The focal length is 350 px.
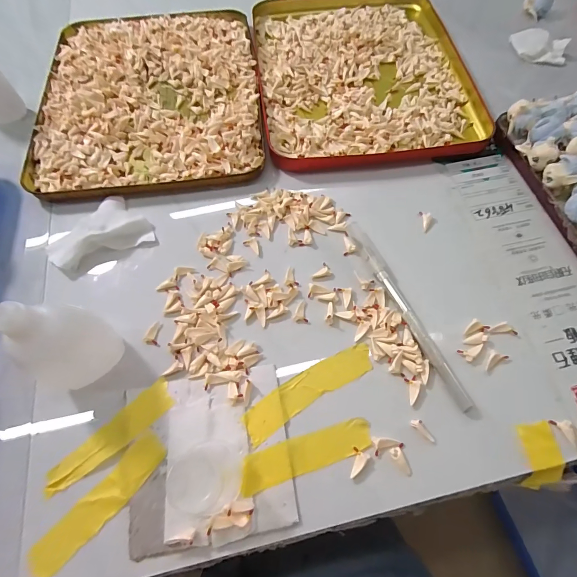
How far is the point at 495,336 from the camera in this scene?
0.767 ft

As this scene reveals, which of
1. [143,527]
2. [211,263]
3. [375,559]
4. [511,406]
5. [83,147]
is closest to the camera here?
[143,527]

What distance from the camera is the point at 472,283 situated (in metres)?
0.255

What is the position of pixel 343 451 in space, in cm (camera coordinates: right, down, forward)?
(3.3, 9.8, 20.9)

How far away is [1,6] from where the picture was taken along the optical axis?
1.388 feet

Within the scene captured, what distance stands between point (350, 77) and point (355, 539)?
0.458 meters

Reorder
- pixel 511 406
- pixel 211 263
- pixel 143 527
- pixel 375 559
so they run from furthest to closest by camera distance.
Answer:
pixel 375 559 > pixel 211 263 > pixel 511 406 > pixel 143 527

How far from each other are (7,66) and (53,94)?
0.097 meters

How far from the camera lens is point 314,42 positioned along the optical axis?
0.363 m

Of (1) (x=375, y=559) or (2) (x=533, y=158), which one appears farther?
(1) (x=375, y=559)

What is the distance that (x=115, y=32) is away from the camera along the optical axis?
0.363 m

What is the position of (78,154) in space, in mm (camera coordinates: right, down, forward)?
(-176, -112, 291)

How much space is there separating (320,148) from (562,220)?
0.200 m

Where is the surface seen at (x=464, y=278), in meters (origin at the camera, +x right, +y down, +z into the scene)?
(0.131, -0.007, 0.257)

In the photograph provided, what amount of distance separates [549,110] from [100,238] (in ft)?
1.264

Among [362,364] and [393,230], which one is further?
[393,230]

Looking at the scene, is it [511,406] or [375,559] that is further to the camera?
[375,559]

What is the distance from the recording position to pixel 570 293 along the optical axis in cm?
24.8

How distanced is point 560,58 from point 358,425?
16.48 inches

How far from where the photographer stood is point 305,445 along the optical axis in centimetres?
21.0

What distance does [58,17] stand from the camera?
0.427 m

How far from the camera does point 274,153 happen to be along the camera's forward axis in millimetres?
304

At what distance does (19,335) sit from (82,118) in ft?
0.751
